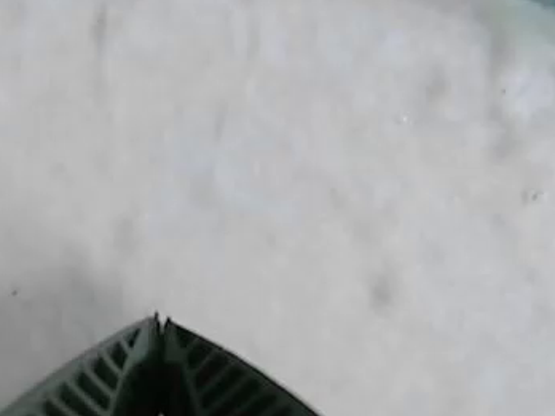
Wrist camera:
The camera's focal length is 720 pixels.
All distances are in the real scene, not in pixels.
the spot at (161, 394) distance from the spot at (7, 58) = 91 millimetres
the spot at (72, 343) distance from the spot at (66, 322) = 5 millimetres
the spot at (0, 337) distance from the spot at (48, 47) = 68 millimetres
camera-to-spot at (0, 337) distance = 155 millimetres
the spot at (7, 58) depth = 164 millimetres
